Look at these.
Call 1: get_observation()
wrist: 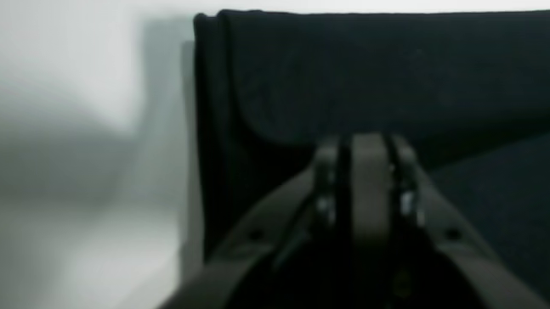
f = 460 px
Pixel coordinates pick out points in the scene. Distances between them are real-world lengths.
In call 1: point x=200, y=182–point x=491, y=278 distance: 0.155m
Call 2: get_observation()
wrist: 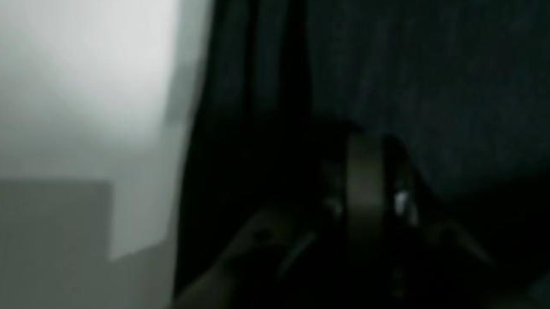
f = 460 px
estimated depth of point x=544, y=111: 0.118m
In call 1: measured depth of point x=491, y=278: 0.069m
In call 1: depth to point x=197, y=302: 0.072m
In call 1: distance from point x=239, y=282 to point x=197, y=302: 0.007m
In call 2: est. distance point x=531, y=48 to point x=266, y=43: 0.069m
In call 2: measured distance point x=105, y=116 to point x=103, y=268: 0.039m
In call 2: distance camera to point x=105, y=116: 0.119m
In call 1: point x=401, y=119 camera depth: 0.196m
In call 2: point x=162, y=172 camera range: 0.121m
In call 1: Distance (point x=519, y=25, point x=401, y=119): 0.081m
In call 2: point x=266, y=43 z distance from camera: 0.112m
